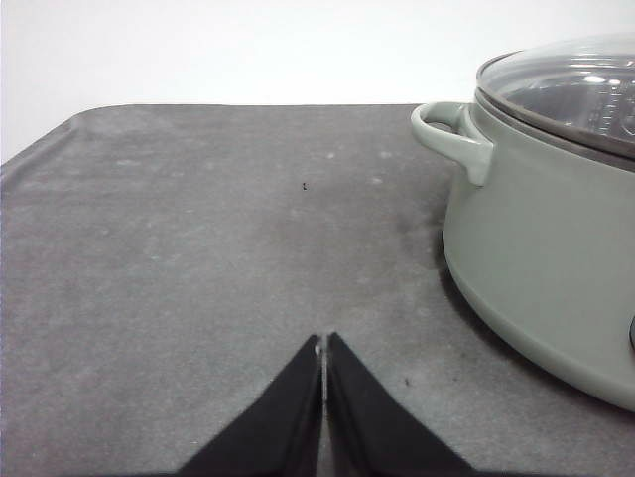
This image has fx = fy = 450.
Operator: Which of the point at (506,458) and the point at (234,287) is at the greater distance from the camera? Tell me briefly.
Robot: The point at (234,287) is more distant.
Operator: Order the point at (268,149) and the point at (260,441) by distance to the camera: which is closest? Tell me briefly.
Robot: The point at (260,441), I think.
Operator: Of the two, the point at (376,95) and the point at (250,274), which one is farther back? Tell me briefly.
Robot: The point at (376,95) is deeper.
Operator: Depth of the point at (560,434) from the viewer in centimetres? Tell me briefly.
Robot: The camera is 23.3 centimetres from the point at (560,434).
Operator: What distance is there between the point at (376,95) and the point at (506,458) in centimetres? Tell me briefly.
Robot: roughly 60.6 centimetres
